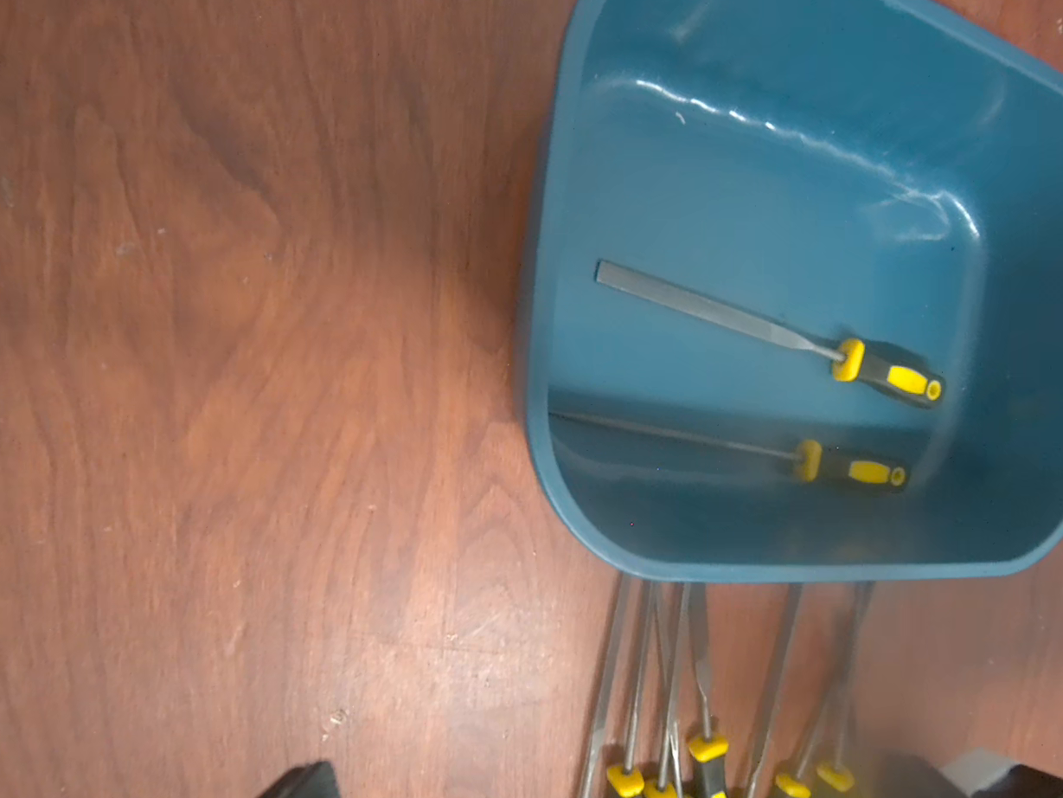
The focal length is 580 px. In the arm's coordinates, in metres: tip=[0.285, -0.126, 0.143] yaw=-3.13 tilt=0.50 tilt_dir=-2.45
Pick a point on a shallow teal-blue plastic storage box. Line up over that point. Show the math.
Shallow teal-blue plastic storage box: pixel (805, 148)
Going straight down, the gripper lands at: (473, 535)
Gap right in the picture ≈ 0.138 m
Gap up in the picture ≈ 0.138 m
Picture right, in the arm's axes = (cos(yaw), sin(yaw)) = (cos(-3.13), sin(-3.13)) = (-1.000, -0.012)
Picture up, in the arm's axes = (-sin(yaw), cos(yaw)) = (0.012, -1.000)
Move = gap right × picture right + gap up × picture up = 0.138 × (-1.000, -0.012) + 0.138 × (0.012, -1.000) = (-0.136, -0.140) m
Target = tip + move = (0.285, -0.126) + (-0.136, -0.140) = (0.149, -0.266) m
Length of the move = √((-0.136)² + (-0.140)²) = 0.195 m
Already lined up (within 0.02 m)? 0.195 ≥ 0.02, so no
